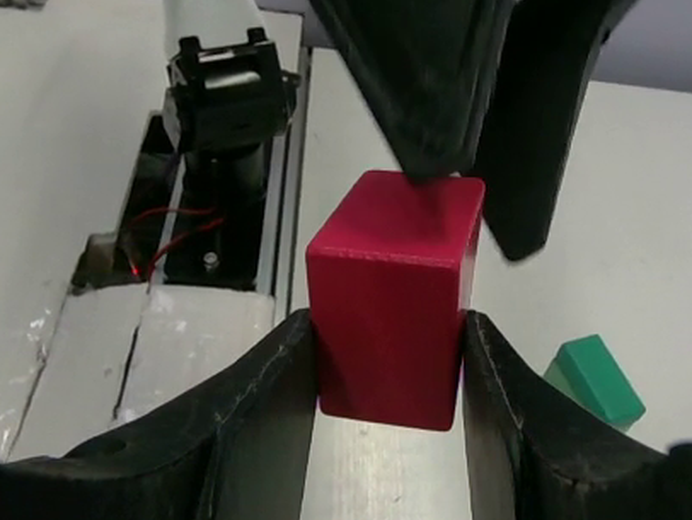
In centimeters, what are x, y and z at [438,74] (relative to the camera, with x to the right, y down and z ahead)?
(1.7, -3.4, 11.9)

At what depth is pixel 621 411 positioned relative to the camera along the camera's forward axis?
39.9 cm

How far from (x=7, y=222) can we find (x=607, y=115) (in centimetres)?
59.9

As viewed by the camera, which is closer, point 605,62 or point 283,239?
point 283,239

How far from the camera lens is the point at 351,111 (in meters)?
0.683

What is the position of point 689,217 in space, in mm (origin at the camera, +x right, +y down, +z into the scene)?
(337, -42, 624)

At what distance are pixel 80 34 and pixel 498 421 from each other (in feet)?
2.432

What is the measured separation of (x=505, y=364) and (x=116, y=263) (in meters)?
0.475

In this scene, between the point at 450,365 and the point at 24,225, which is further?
the point at 24,225

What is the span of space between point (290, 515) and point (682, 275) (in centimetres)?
55.5

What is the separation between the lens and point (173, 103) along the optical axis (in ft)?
1.563

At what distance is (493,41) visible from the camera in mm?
119

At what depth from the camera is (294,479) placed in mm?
118

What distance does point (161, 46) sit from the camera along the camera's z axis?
717 millimetres

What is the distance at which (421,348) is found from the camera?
5.22 inches

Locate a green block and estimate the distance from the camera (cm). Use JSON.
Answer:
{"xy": [595, 379], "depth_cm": 41.3}

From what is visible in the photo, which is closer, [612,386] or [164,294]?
[612,386]

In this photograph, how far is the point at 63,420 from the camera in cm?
45.1
